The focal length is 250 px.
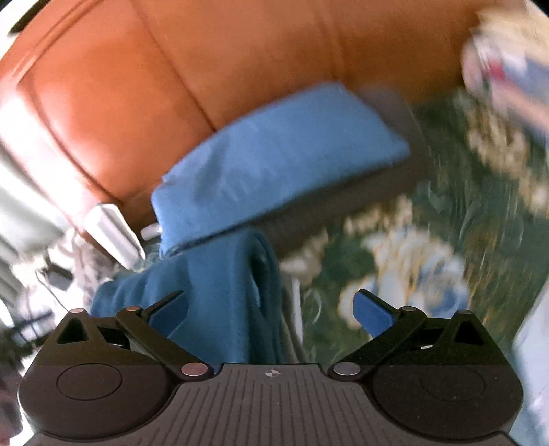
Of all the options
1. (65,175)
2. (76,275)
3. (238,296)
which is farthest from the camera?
(76,275)

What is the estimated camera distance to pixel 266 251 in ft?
0.849

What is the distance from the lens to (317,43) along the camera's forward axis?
14.85 inches

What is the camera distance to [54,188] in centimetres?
41.1

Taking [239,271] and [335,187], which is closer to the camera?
[239,271]

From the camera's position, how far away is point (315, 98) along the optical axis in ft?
1.214

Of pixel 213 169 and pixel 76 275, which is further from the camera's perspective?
pixel 76 275

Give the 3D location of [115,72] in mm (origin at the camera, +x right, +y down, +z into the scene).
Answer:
(-271, -281, 316)

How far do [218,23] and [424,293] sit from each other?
533mm

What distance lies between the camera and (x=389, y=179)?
14.69 inches

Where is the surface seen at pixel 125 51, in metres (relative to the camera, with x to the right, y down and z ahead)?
(-0.248, -0.310, 0.299)

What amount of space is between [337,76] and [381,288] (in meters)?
0.408

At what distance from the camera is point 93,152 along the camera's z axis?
395mm

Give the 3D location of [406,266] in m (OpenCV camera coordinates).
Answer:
(0.199, 0.047, 0.343)

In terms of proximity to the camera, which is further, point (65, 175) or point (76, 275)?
point (76, 275)

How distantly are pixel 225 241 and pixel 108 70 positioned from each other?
383 mm

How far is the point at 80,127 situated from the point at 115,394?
508 millimetres

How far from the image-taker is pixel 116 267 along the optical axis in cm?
56.2

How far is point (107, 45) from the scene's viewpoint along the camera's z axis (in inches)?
10.94

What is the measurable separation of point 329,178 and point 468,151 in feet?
1.116

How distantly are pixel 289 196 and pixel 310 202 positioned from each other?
0.157 feet

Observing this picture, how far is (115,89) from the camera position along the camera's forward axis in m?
0.335

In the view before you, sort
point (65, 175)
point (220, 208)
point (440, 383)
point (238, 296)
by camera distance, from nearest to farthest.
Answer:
point (440, 383)
point (238, 296)
point (220, 208)
point (65, 175)
